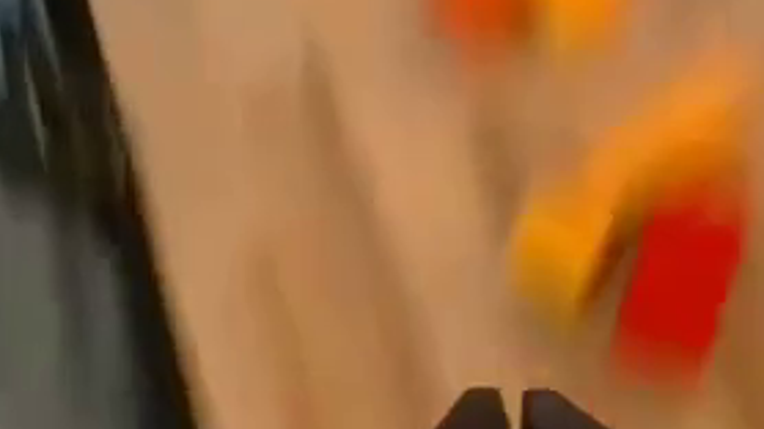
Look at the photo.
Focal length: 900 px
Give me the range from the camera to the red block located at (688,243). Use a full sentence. The red block located at (688,243) lies at roughly 27.0 cm from the camera.
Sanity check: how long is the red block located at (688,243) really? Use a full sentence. The object referred to as the red block located at (688,243) is roughly 5.6 cm long.
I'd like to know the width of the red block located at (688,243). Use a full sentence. Side to side, the width of the red block located at (688,243) is about 2.8 cm.
